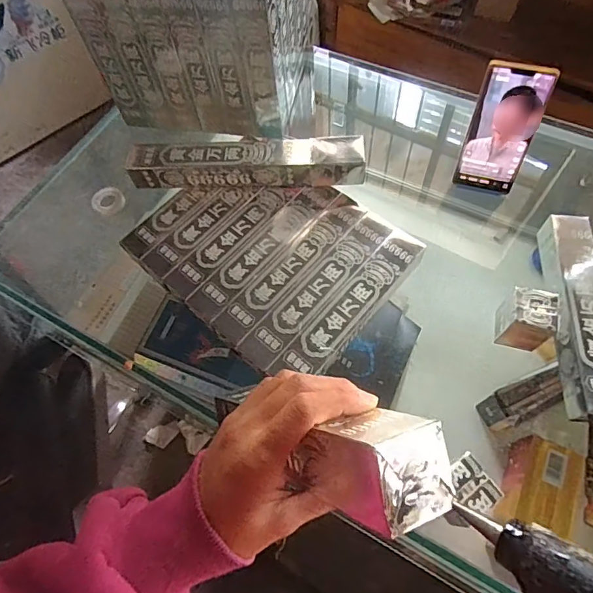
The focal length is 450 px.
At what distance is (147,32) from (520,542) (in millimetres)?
599

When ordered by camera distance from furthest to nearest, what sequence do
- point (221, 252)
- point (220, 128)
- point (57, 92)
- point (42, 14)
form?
point (57, 92) > point (42, 14) > point (220, 128) > point (221, 252)

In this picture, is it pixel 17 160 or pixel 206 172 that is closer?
pixel 206 172

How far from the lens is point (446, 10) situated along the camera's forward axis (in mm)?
1346

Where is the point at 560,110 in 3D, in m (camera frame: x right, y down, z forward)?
(0.694, -0.489, 1.170)

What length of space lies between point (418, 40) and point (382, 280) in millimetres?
1264

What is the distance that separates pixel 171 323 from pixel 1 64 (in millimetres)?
1323

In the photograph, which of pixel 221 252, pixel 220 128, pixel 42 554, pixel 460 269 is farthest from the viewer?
pixel 460 269

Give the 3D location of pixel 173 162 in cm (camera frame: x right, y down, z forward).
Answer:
(-15.2, -16.7, 55.3)

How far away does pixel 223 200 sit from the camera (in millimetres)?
570

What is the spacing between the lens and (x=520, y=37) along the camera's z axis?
4.448 feet

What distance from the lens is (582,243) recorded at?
52.4 cm

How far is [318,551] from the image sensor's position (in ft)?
4.022

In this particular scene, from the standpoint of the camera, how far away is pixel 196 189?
56.9 cm

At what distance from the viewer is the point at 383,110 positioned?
7.569ft

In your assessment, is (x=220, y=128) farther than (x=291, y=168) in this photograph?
Yes

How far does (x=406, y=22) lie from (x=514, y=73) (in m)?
1.037

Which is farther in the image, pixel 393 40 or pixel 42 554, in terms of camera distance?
pixel 393 40

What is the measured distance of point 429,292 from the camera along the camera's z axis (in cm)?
75.3

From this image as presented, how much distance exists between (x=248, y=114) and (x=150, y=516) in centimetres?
50.3

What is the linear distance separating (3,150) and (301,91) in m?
1.349

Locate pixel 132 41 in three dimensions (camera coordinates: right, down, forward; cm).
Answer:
(-20.2, -31.4, 54.1)

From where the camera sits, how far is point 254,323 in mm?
491
